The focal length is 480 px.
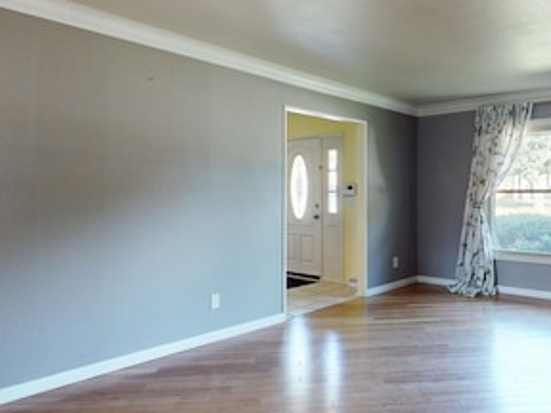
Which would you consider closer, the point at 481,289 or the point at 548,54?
the point at 548,54

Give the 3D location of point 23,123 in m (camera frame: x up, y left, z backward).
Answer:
(0.53, 1.50, -3.34)

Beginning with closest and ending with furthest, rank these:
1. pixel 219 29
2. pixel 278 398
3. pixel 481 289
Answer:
pixel 278 398 → pixel 219 29 → pixel 481 289

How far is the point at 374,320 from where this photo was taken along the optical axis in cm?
470

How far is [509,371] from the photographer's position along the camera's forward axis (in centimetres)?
316

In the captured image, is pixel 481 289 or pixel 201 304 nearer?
pixel 201 304

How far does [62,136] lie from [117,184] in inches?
18.8

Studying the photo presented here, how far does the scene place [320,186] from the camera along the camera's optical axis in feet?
22.3

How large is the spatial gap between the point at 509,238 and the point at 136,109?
4414 mm

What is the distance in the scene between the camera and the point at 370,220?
5.83 meters

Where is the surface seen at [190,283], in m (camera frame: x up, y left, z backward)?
(-0.63, 0.64, -4.16)

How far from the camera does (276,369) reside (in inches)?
140

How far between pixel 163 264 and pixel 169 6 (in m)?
1.91

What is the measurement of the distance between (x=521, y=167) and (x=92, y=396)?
489 centimetres

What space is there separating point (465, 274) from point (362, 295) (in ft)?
4.41

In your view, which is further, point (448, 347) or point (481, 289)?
point (481, 289)

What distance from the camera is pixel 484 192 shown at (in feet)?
18.1

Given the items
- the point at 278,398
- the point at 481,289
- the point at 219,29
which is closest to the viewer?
the point at 278,398

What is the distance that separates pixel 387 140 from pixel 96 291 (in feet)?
12.5

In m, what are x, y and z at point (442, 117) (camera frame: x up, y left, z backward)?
(1.20, -2.28, -6.07)

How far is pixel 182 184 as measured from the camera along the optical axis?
4.10 metres

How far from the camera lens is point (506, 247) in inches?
218

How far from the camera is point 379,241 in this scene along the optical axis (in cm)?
596
